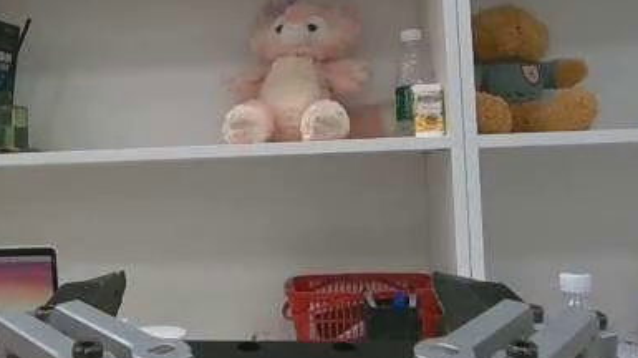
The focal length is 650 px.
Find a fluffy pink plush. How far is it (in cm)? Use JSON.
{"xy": [292, 96], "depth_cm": 106.0}
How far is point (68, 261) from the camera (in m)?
1.23
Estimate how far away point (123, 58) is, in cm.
124.2
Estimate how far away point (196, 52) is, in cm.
122.7
